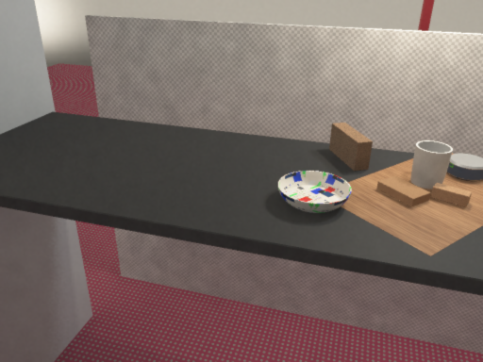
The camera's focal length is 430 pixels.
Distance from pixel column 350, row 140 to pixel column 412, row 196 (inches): 8.3
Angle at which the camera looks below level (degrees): 26
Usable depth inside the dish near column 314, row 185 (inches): 1.0
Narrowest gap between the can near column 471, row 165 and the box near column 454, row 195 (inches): 3.9
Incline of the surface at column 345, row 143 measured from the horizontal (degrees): 90
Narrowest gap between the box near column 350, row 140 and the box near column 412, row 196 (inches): 3.1
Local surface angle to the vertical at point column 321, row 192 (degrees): 90
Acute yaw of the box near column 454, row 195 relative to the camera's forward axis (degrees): 54
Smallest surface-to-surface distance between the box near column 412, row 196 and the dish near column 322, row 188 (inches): 3.2
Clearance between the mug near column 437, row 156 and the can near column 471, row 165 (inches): 1.6
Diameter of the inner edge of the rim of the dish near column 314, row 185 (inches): 5.5
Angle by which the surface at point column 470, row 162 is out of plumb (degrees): 88
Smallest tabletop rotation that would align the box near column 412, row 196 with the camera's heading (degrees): 32
